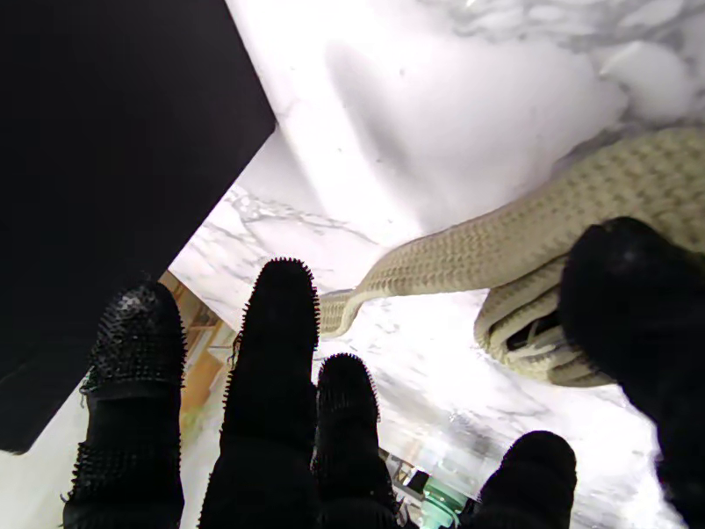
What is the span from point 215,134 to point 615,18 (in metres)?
0.122

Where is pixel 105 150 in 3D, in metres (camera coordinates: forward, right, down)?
(0.133, -0.069, -0.032)

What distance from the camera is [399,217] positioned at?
207mm

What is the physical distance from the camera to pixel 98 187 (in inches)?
5.32

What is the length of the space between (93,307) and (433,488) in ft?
3.061

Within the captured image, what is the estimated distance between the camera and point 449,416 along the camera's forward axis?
468 millimetres

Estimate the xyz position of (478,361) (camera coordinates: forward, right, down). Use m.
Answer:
(0.301, 0.079, 0.061)

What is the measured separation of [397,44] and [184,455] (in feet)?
4.018

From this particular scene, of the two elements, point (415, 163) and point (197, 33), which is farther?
point (415, 163)

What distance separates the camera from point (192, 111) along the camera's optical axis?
0.506ft

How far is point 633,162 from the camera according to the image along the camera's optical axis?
0.106 meters

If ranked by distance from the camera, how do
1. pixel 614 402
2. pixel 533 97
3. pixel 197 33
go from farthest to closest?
pixel 614 402, pixel 197 33, pixel 533 97

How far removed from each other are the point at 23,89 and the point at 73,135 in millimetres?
16

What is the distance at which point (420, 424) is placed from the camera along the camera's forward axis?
58.0cm

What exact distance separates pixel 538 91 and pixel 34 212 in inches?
5.23

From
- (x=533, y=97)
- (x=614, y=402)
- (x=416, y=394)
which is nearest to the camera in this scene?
(x=533, y=97)

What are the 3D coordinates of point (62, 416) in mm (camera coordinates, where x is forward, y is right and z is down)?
(706, -438, 231)

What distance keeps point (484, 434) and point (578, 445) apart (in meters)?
0.127

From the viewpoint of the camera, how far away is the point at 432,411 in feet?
1.609

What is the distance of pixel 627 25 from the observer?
100mm

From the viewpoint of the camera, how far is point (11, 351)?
129 mm

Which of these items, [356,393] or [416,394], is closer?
[356,393]

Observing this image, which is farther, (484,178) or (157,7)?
(484,178)
